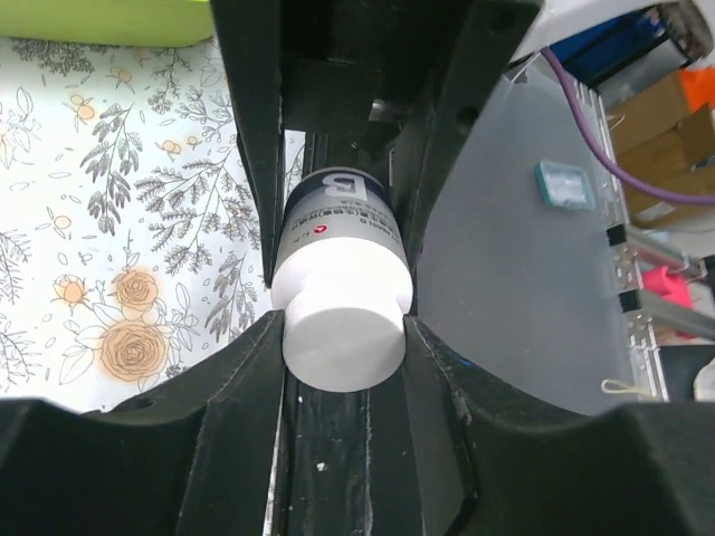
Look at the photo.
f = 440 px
1. Is the surface at [592, 493] located more distant from the camera compared to the surface at [470, 400]? (Y/N)
N
2. What is the depth value of the surface at [559, 104] (cm)? No need to be exact.
Roughly 72 cm
3. Along the viewing direction, how far away is the surface at [623, 285] (cm)? No need to be exact.
Roughly 66 cm
